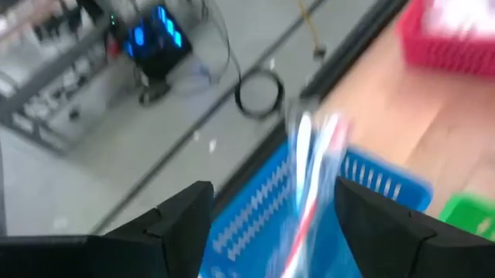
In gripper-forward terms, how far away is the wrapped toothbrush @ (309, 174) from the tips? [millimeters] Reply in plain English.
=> The wrapped toothbrush @ (309, 174) lies ahead of the gripper tips, along the gripper axis, by 81 mm.
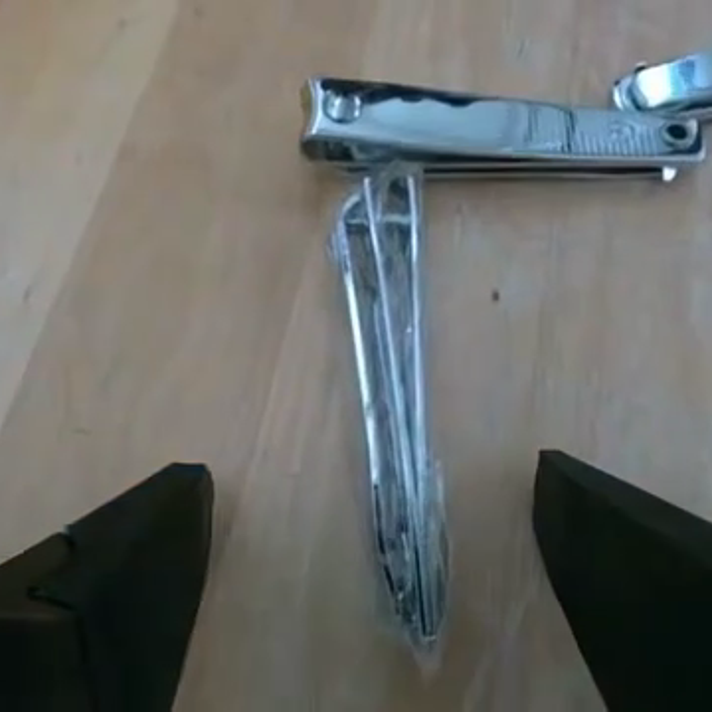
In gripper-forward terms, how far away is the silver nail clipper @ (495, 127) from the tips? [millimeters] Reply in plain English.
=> The silver nail clipper @ (495, 127) lies ahead of the gripper tips, along the gripper axis, by 38 mm.
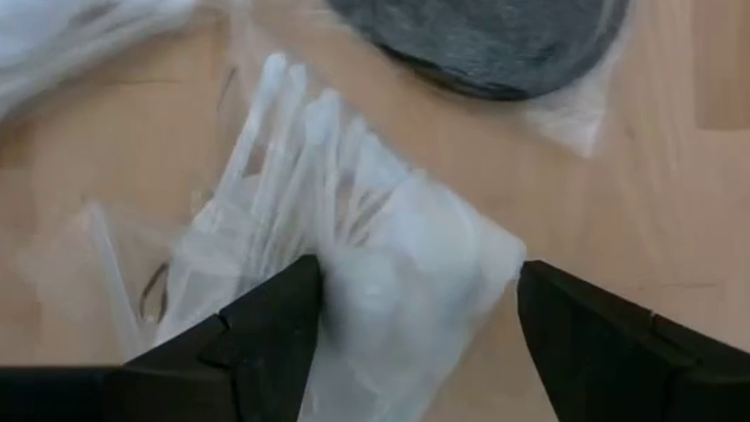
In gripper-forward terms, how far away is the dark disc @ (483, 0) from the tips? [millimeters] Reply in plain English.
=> The dark disc @ (483, 0) lies ahead of the gripper tips, along the gripper axis, by 36 mm.
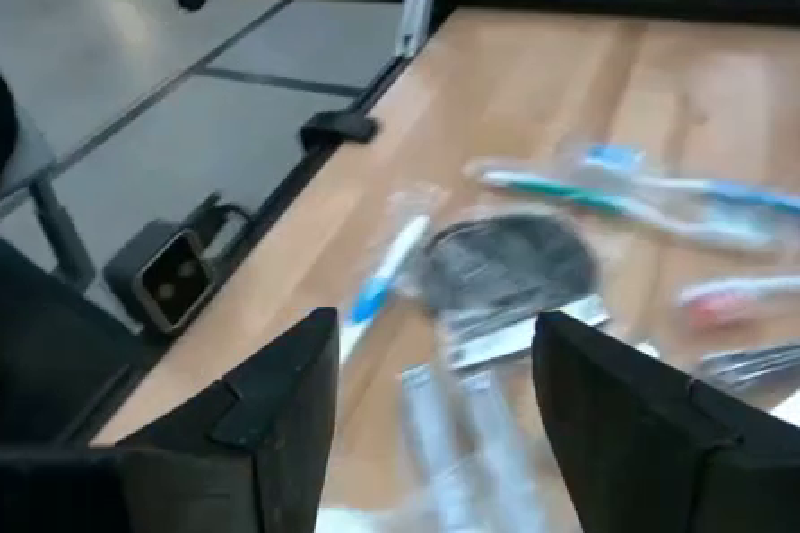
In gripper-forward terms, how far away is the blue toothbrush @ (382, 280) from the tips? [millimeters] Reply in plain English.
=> The blue toothbrush @ (382, 280) lies ahead of the gripper tips, along the gripper axis, by 192 mm.
